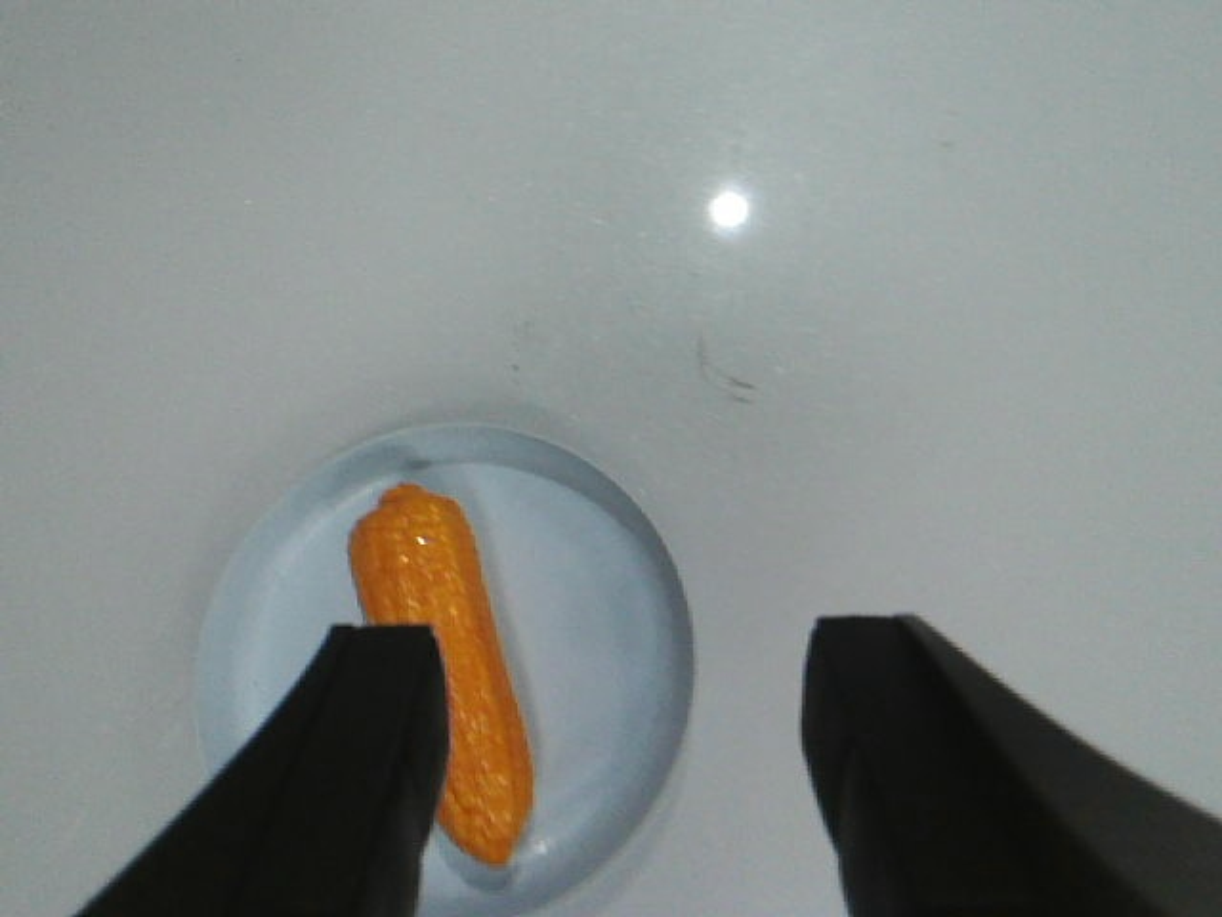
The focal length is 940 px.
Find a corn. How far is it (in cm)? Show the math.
Location: (413, 554)
Opposite edges: (395, 488), (495, 863)
Span in pixels = √((495 - 395)² + (863 - 488)²) = 388 px
Actual span ≈ 13.1 cm
Distance = focal length × actual span / span in pixels = 940 × 13.1 / 388 = 31.7 cm
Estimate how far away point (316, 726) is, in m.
0.091
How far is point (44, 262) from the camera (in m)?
0.403
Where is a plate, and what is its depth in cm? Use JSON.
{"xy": [579, 572], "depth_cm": 36.0}
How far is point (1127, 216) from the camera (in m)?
0.380
